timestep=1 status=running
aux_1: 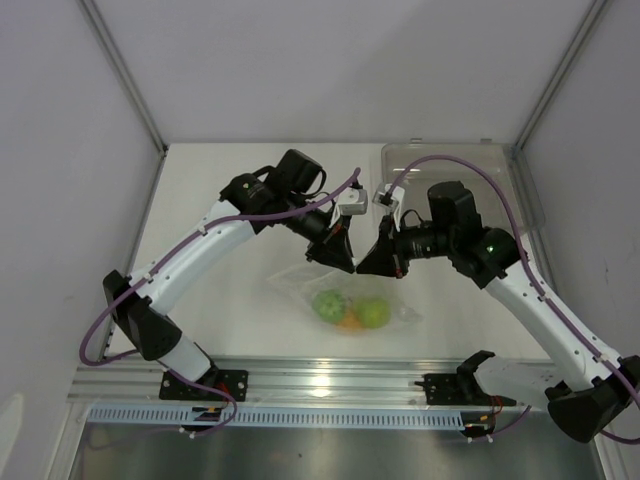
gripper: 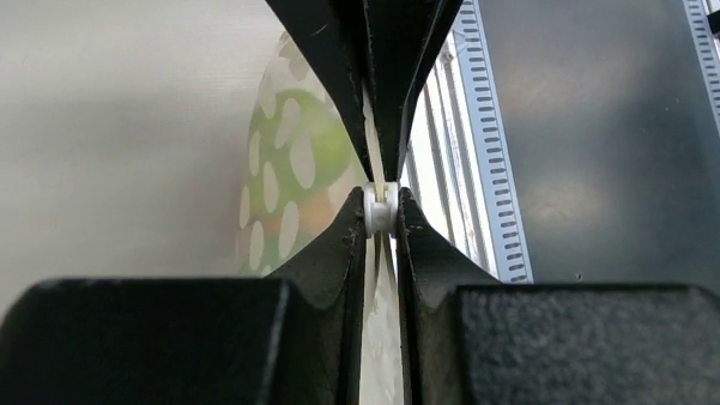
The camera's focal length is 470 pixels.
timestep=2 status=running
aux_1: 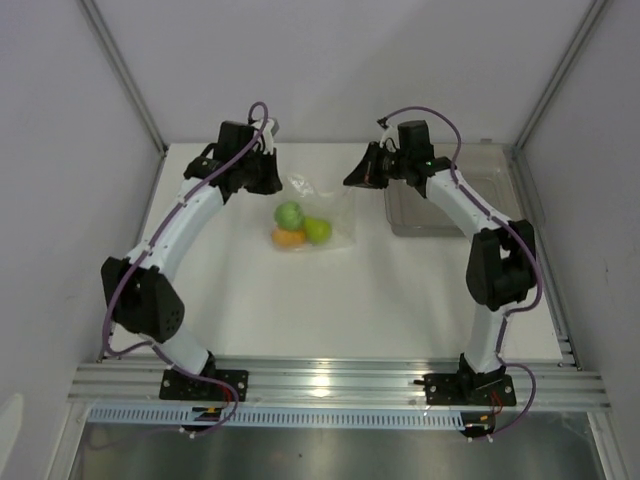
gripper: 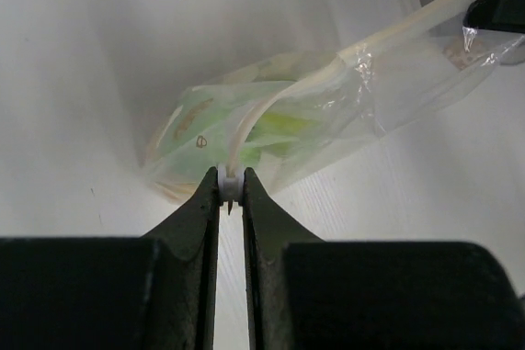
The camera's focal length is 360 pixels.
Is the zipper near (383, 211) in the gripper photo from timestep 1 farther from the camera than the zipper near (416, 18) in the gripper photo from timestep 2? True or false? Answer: False.
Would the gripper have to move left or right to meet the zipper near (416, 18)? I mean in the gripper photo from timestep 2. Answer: Right.
